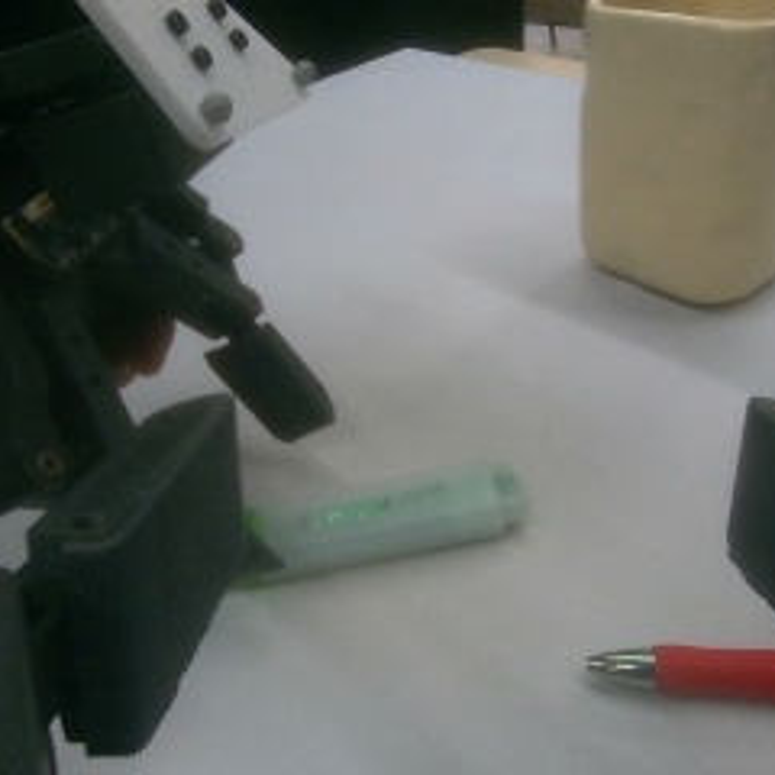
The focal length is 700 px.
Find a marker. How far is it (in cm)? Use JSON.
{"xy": [450, 508], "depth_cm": 20.8}
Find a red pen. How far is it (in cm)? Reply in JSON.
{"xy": [686, 670], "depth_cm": 16.8}
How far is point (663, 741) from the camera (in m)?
0.165
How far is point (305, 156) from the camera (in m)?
0.476
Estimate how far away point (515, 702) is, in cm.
17.6
